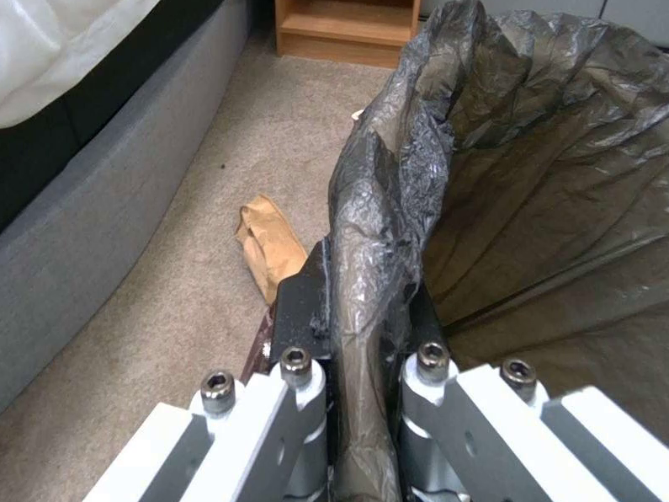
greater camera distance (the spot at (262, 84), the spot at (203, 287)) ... the spot at (262, 84)
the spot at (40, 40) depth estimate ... 0.437 m
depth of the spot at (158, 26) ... 0.719 m
